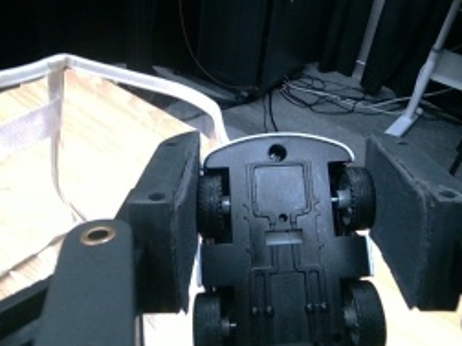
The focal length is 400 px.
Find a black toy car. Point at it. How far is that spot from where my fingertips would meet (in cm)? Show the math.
Where the fingertips would meet: at (280, 164), depth ≈ 11.2 cm
Black toy car: at (285, 204), depth ≈ 9.4 cm
Ahead = object depth - fingertip depth = 9.4 - 11.2 = -1.8 cm
Right of the fingertips ≈ 0.0 cm
Down from the fingertips ≈ 0.8 cm
Straight-line distance = √(ahead² + right² + down²) = √((-1.8)² + 0.0² + 0.8²) = 2.0 cm
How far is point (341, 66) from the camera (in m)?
2.284
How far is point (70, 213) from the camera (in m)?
0.436
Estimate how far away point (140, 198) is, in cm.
7.0
